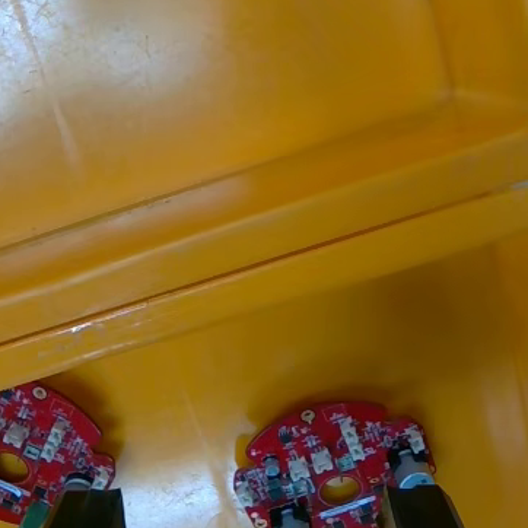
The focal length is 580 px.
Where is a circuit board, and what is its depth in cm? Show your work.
Location: (331, 474)
Endpoints: (238, 500), (428, 446)
Size in the image = √((428 − 238)² + (500 − 446)²) = 198 px
Physical size ≈ 9.0 cm
Depth = focal length × physical size ÷ size in the image = 580 × 9.0 ÷ 198 = 26.4 cm
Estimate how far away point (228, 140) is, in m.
0.232
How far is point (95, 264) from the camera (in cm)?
18.3
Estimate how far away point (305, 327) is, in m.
0.255
